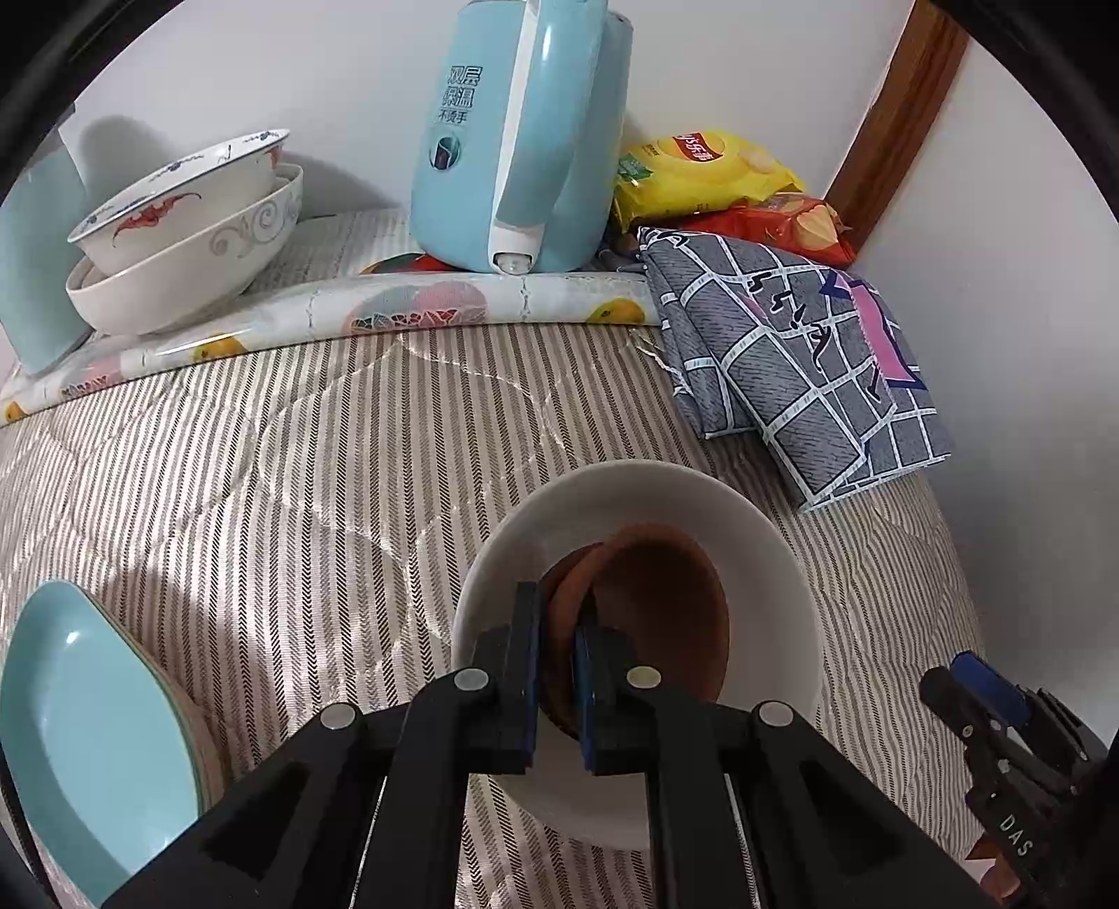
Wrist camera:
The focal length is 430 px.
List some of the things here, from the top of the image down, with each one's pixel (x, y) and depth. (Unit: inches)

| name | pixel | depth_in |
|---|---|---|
| yellow chip bag | [692, 173] | 10.4 |
| red snack bag | [807, 226] | 9.8 |
| gray patterned cloth | [806, 355] | 9.3 |
| gray patterned cloth | [289, 533] | 6.3 |
| white bowl | [775, 651] | 5.2 |

